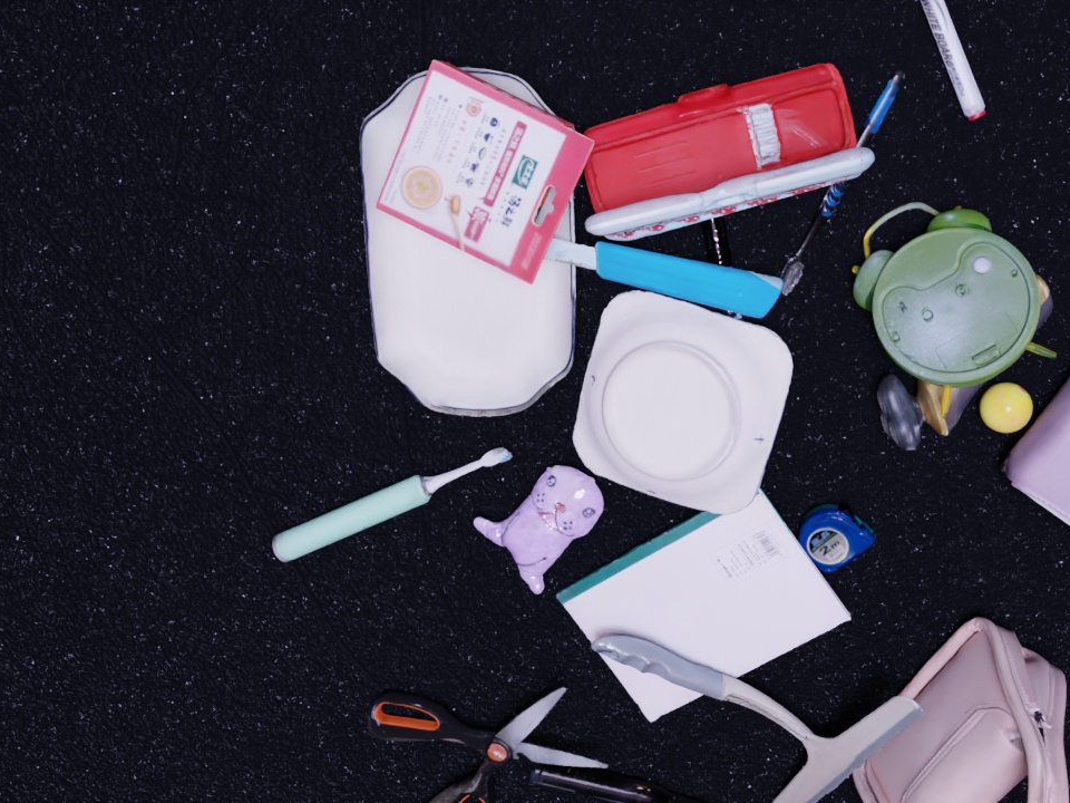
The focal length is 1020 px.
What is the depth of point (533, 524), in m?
0.837
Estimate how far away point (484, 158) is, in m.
0.712
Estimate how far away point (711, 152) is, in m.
0.672
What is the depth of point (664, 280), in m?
0.766
